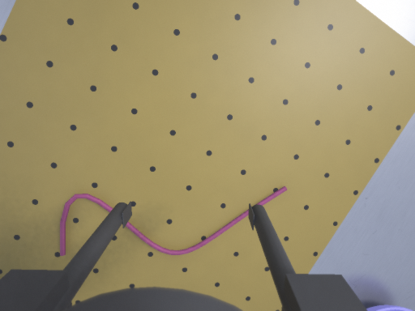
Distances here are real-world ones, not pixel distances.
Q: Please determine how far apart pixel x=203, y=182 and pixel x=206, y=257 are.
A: 8.2 centimeters
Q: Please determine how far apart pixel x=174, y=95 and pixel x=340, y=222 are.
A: 22.5 centimeters
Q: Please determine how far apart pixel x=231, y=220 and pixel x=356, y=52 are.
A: 20.9 centimeters
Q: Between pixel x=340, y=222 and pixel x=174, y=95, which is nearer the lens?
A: Pixel x=174, y=95 is nearer.
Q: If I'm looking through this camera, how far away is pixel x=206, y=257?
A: About 26.4 centimeters.
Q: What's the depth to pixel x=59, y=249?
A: 24.6 centimeters.
